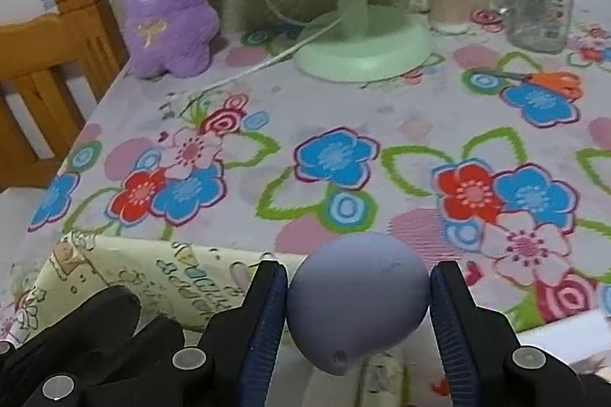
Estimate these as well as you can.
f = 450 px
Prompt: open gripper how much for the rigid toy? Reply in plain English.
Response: The width across the rigid toy works out to 4.1 cm.

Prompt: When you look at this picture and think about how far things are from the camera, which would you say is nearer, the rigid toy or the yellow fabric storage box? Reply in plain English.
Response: Looking at the rigid toy and the yellow fabric storage box, what sits nearer the lens is the rigid toy.

